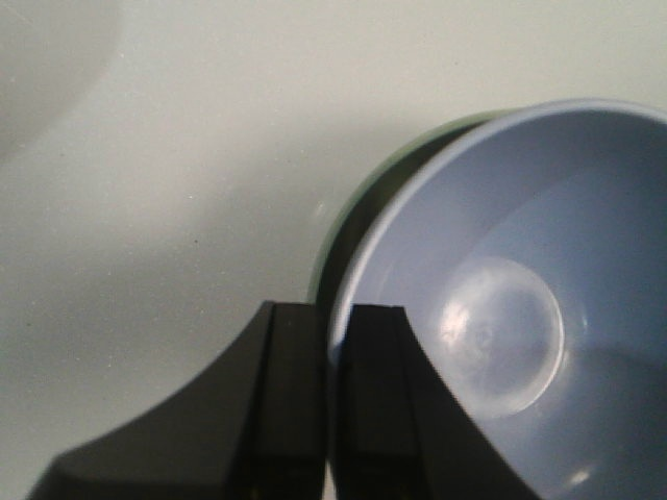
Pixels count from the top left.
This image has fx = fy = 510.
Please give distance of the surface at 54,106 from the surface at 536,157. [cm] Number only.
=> 17.6
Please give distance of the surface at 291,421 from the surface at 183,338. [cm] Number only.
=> 14.1
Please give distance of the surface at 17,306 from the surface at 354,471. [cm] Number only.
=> 17.9
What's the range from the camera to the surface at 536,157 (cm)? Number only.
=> 14.3
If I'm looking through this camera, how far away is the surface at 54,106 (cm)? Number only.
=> 20.0
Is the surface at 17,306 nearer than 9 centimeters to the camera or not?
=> No.
